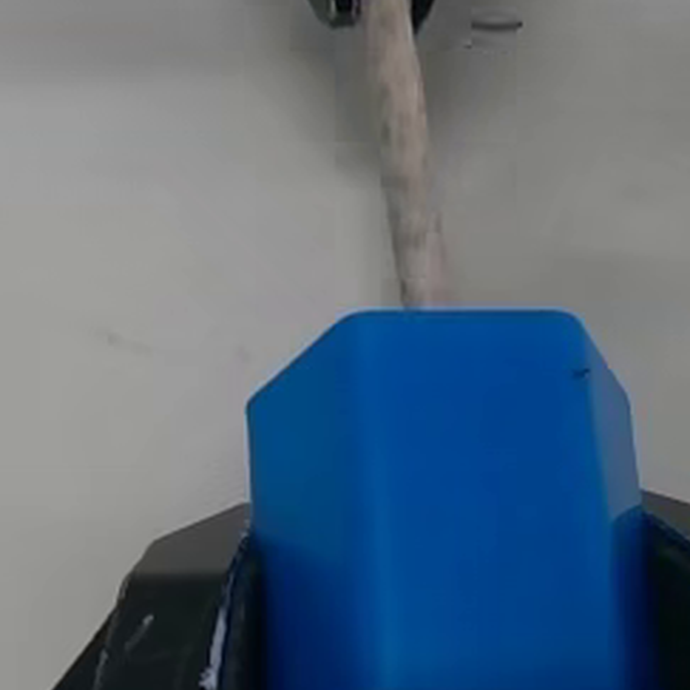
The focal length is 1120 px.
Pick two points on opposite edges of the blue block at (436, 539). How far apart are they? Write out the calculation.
Actual size ≈ 2.8 cm
Edge pixels: (261, 552), (640, 525)
Apparent size = √((640 - 261)² + (552 - 525)²) = 380 px
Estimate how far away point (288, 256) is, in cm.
11.3
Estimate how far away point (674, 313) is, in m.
0.110
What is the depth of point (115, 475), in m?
0.103
